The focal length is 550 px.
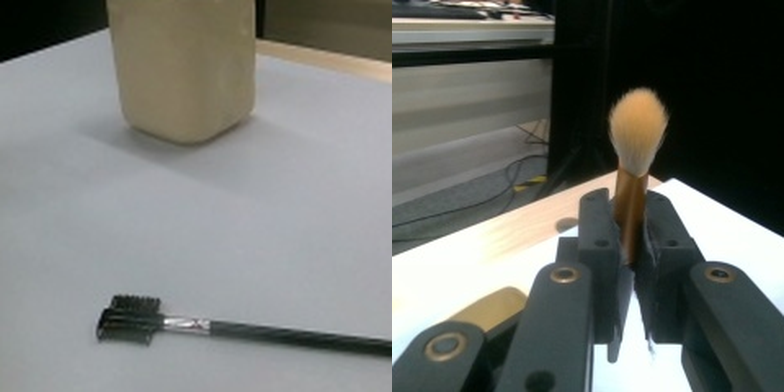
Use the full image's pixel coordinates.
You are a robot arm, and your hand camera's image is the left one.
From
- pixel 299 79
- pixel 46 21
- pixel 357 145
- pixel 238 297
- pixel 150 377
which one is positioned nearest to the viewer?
pixel 150 377

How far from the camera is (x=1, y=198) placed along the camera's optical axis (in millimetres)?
346

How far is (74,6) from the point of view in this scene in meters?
0.984

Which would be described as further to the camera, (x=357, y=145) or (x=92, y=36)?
(x=92, y=36)

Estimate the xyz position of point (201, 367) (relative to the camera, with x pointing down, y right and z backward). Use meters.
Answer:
(0.069, 0.001, -0.222)

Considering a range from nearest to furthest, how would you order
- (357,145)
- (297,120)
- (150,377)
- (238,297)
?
(150,377)
(238,297)
(357,145)
(297,120)

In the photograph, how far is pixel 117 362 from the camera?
0.226 m

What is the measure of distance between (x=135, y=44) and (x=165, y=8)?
39mm

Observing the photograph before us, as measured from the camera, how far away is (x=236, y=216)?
314 millimetres

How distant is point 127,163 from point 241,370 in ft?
0.635

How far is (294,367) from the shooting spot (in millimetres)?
220

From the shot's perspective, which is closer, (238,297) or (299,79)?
(238,297)

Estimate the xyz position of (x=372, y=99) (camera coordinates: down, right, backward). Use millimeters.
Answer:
(-75, 135, -440)

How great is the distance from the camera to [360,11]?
155.9 cm

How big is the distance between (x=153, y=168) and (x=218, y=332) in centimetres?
15.8

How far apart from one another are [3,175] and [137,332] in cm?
18.9

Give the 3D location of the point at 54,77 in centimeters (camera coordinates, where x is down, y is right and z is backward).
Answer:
(-12.2, -14.5, -54.8)

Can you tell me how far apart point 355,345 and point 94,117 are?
0.295 metres

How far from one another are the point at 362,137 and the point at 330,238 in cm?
12.2

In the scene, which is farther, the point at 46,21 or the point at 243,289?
the point at 46,21

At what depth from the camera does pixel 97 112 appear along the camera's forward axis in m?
0.460

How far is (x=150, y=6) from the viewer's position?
342 mm

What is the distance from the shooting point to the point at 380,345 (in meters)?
0.225
